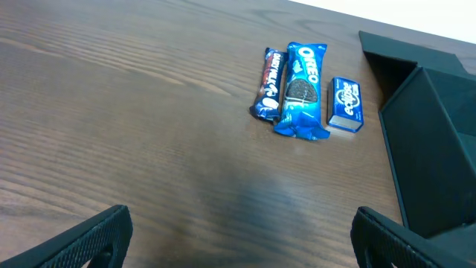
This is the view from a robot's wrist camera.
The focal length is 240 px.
Taken left-right from the claw, the Oreo packet at (300, 125) is located 2.6 inches right.
The along-axis distance from the fingertips to the Oreo packet at (300, 125) works out to 6.6 inches.
